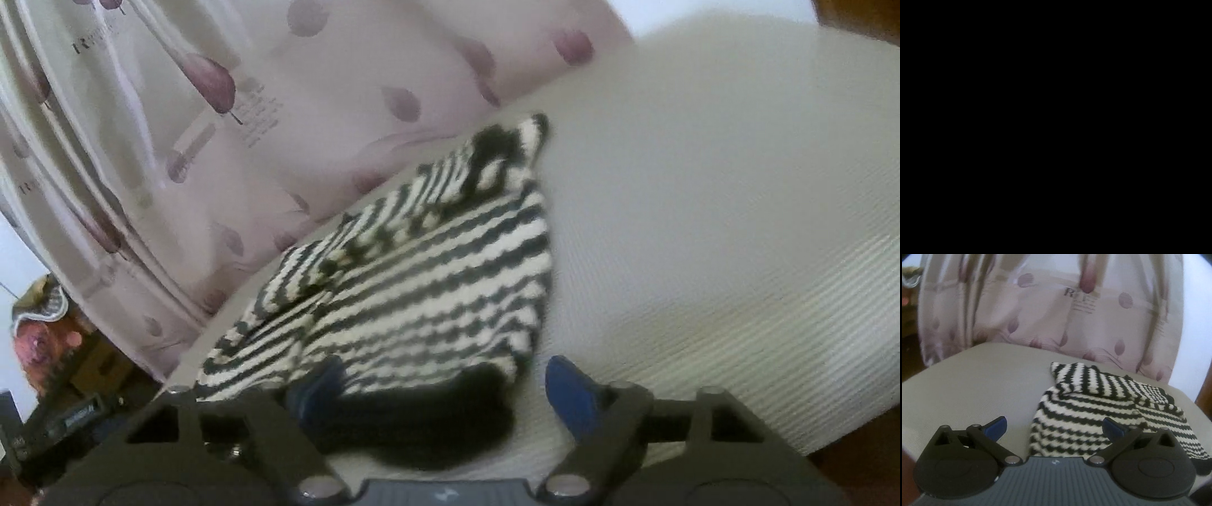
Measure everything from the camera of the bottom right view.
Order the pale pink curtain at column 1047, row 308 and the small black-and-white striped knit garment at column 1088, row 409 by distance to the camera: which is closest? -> The small black-and-white striped knit garment sits closer.
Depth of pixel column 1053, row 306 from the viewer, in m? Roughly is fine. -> It's 0.59 m away.
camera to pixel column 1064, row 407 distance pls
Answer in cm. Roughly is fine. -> Pixel column 1064, row 407 sits about 28 cm away.
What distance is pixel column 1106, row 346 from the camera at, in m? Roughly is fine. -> The camera is 0.63 m from pixel column 1106, row 346.
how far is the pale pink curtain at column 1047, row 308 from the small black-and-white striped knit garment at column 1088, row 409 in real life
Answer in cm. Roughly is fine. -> Just about 50 cm.
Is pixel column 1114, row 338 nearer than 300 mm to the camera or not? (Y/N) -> N
